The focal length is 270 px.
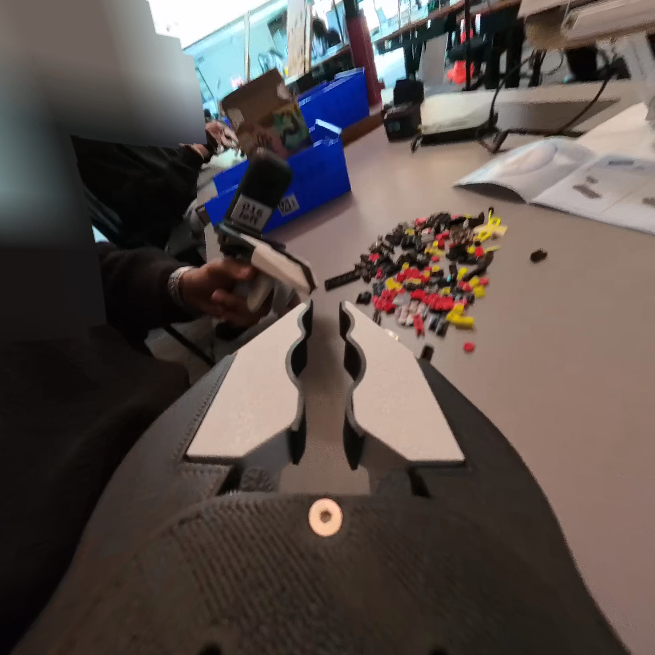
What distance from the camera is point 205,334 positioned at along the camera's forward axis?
171.2cm

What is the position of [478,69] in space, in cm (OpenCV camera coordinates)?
(119.0, -203.2, 216.7)

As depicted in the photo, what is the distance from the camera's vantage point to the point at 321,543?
0.047m

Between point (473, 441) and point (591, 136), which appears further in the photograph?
point (591, 136)

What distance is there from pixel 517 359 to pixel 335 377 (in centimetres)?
15.1

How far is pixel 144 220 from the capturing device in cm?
97.3

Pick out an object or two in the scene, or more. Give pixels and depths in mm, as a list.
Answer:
- open instruction booklet [567,177]: 329 mm

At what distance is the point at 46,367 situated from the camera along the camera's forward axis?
244 millimetres

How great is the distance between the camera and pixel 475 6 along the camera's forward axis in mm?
1615

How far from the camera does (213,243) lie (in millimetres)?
641

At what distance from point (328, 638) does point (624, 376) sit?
0.243m

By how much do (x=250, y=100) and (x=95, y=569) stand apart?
0.719 metres

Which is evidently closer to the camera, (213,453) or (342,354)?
(213,453)

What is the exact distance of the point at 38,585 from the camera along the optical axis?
16.7 centimetres

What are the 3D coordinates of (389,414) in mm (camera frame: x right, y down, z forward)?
(17, 23, 74)

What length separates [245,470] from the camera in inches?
2.46

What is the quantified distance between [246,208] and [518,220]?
0.312 m

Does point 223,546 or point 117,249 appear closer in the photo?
point 223,546
